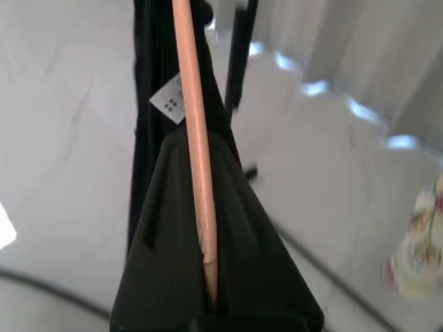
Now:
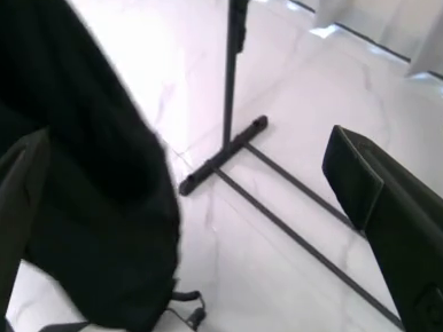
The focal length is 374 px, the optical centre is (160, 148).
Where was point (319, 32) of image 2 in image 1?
[309, 86]
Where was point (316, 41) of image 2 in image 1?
[306, 95]
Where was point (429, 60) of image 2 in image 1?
[408, 122]
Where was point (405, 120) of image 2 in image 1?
[385, 177]
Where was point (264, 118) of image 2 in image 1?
[254, 167]
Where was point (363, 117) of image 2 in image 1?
[346, 171]
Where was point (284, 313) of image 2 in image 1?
out of view
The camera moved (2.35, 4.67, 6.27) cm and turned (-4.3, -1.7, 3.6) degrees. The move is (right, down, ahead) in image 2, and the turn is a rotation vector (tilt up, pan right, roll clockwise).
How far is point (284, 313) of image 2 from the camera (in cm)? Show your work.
Match in image 1: out of view, so can't triangulate
Depth: about 98.7 cm
